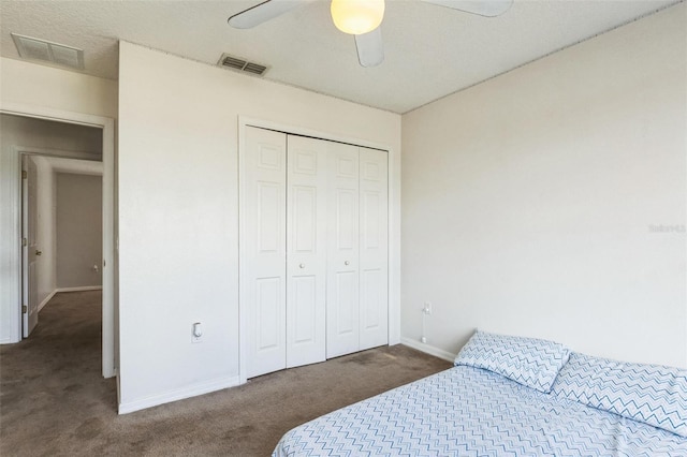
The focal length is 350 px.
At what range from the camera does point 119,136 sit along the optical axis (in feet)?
7.65

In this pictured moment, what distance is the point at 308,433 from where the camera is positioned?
1.48 metres

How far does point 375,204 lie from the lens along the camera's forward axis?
363 centimetres

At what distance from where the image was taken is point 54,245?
6387mm

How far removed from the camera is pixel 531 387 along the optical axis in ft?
6.95

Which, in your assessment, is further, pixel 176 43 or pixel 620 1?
pixel 176 43

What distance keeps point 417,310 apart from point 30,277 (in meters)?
4.45

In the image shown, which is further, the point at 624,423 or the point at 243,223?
the point at 243,223

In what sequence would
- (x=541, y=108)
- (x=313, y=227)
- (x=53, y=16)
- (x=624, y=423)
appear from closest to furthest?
(x=624, y=423) → (x=53, y=16) → (x=541, y=108) → (x=313, y=227)

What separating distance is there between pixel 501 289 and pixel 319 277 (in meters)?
1.57

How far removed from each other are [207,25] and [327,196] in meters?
1.65

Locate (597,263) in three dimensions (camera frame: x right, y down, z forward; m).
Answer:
(1.65, 0.23, 2.25)

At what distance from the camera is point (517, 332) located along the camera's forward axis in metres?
2.66

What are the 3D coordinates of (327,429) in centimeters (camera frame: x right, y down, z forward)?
(-7, 88, 151)

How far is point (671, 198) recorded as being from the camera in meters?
1.95

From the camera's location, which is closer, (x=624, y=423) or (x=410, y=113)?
(x=624, y=423)

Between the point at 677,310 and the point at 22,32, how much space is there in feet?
14.0

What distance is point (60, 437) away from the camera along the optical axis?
6.65 feet

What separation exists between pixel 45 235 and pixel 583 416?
715 centimetres

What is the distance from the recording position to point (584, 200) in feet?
7.58

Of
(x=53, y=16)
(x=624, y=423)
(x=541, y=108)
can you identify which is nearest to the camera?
(x=624, y=423)

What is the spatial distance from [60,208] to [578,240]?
27.3 feet

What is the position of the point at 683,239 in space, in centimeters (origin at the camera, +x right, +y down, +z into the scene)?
(187, 6, 191)
